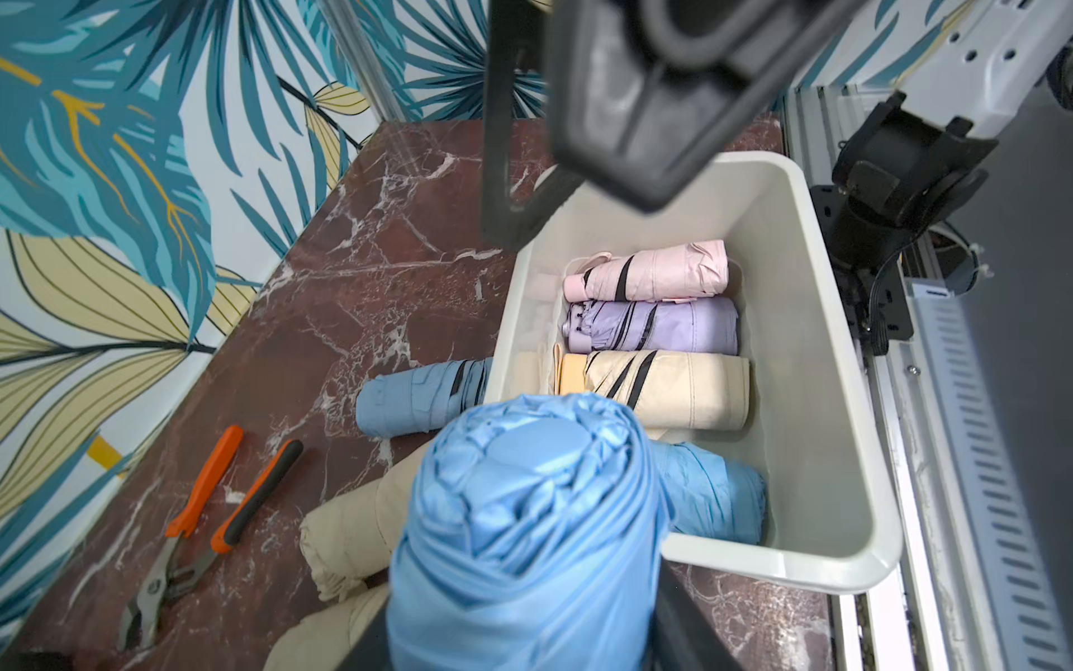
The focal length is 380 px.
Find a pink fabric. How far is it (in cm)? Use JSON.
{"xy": [676, 273], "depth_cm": 35.1}
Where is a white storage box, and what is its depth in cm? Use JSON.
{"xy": [806, 439], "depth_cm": 23.9}
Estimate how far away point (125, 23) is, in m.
0.42
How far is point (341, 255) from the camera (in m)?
0.57
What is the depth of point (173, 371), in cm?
49.8
